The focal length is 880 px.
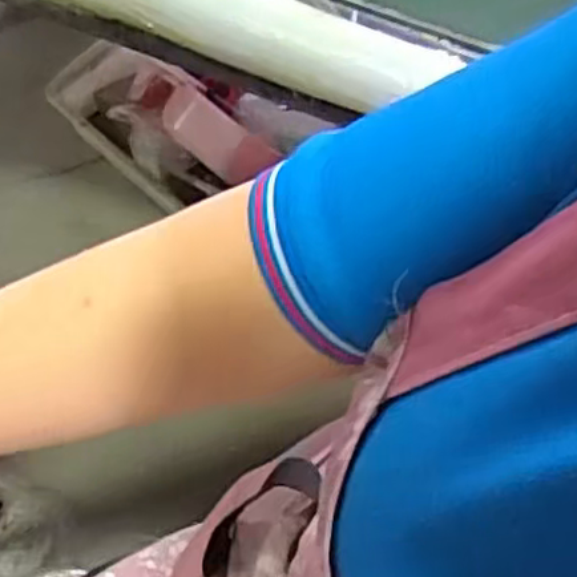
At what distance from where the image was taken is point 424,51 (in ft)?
2.455

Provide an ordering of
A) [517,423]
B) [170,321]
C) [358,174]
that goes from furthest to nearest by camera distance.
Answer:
[170,321] > [358,174] > [517,423]

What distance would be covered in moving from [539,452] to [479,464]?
1.6cm

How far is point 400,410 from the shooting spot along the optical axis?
0.261 meters

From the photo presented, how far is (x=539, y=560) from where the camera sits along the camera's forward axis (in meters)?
0.208

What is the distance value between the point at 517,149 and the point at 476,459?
9.9 cm

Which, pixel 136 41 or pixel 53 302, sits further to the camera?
pixel 136 41

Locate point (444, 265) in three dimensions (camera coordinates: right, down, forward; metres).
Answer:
(0.048, -0.008, 0.279)

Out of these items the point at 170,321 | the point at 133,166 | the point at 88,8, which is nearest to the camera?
the point at 170,321

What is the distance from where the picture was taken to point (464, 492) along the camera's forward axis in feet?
0.720

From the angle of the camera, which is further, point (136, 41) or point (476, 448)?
point (136, 41)

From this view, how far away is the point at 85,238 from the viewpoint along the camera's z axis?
63.11 inches

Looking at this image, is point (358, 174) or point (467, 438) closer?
point (467, 438)

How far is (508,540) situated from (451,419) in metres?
0.039

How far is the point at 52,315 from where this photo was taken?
34.0 cm

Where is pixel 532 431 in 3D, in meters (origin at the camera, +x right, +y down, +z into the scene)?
(0.059, 0.034, 0.219)

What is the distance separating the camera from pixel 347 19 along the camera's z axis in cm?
76.5

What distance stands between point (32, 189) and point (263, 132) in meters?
0.459

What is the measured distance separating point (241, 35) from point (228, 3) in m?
0.031

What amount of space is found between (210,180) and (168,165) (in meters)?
0.087

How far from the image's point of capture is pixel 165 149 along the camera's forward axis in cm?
167.2

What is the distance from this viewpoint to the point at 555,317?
0.761ft

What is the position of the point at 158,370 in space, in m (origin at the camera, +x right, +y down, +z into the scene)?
(-0.052, 0.033, 0.354)
